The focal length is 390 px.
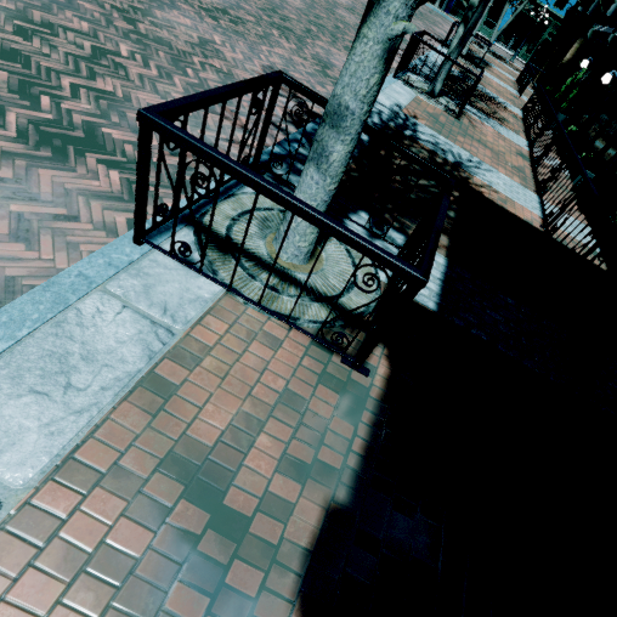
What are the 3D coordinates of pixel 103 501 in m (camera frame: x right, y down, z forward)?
(-1.01, 0.97, 1.96)

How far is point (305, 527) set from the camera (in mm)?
2173

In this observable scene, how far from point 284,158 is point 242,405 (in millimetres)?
3604

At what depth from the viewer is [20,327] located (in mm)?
2411

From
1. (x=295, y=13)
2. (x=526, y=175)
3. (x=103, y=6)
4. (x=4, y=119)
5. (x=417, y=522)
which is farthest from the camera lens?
(x=295, y=13)

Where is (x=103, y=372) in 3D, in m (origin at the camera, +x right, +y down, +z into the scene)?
(-1.21, 0.39, 2.40)

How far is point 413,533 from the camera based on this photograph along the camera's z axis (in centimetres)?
237

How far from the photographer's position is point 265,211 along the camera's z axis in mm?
4140

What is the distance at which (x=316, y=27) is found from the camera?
11.6m

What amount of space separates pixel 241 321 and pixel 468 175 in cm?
651

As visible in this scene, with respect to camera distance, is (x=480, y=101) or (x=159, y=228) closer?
(x=159, y=228)

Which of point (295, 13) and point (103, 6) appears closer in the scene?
point (103, 6)

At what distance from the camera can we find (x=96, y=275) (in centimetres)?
285

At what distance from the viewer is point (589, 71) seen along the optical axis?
712 inches

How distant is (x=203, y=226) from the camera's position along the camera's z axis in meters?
3.63

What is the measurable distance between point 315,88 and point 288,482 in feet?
25.6

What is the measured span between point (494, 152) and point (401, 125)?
332 centimetres

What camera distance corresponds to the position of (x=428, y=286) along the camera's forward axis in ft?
14.3

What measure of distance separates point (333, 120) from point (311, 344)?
169 centimetres

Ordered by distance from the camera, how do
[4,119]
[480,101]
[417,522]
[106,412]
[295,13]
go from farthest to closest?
[480,101]
[295,13]
[4,119]
[417,522]
[106,412]

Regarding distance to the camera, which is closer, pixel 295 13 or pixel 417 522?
pixel 417 522

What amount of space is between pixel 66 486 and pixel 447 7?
46.9 m

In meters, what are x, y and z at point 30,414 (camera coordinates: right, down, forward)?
(-1.43, 0.56, 2.11)
